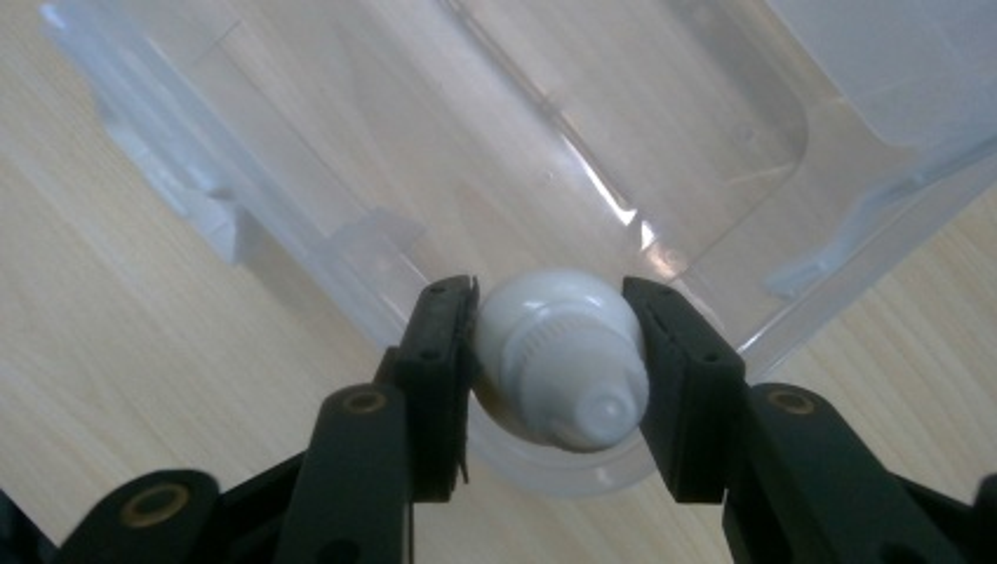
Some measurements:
**Tell me how wide the small white bottle is. Measure in meters. Tell me briefly.**
Somewhere near 0.027 meters.

**Let me know the depth of the small white bottle. Measure in meters. Answer in a sentence.**
The small white bottle sits about 0.077 meters away.

